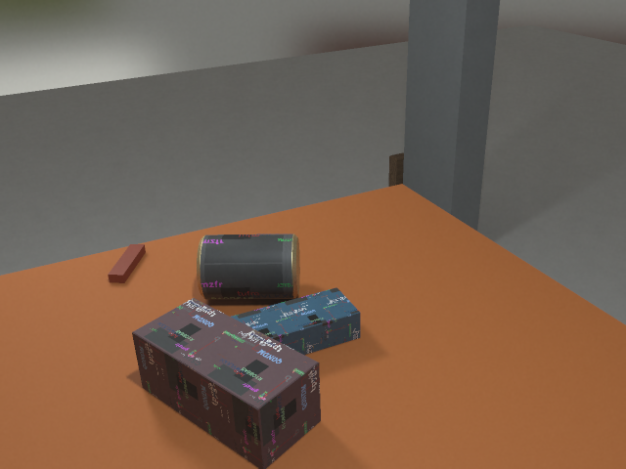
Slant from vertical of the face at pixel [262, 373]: 90°
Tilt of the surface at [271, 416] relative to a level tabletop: 90°
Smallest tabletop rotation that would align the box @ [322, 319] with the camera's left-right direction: 25°
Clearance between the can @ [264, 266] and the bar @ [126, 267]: 10.4cm
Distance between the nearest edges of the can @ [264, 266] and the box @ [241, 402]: 7.1cm
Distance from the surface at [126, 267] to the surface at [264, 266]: 20.1cm
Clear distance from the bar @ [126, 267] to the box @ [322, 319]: 19.0cm
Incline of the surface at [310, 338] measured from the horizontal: 90°
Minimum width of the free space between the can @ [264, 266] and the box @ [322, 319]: 2.3cm
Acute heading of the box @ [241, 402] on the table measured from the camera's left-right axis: 40°
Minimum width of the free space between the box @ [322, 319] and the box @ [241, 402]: 0.7cm
